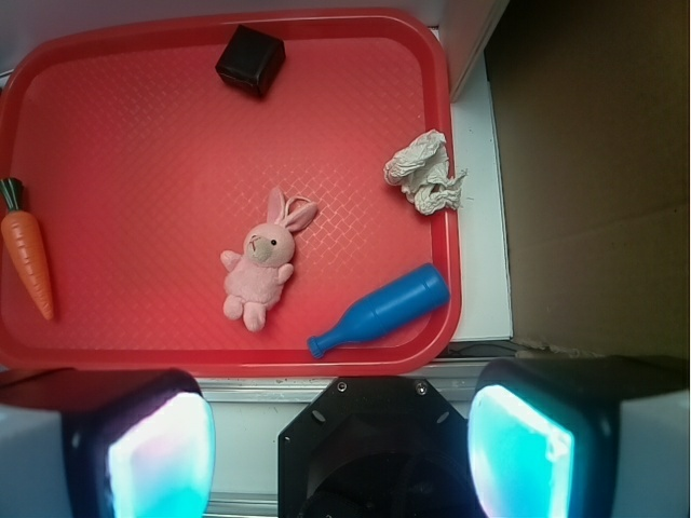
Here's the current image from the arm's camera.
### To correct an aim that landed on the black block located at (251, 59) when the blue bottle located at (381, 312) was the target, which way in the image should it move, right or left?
Right

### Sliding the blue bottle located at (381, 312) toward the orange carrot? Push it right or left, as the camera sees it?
Left

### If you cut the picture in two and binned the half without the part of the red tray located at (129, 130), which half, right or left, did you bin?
Right

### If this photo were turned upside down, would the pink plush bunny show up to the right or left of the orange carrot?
Left

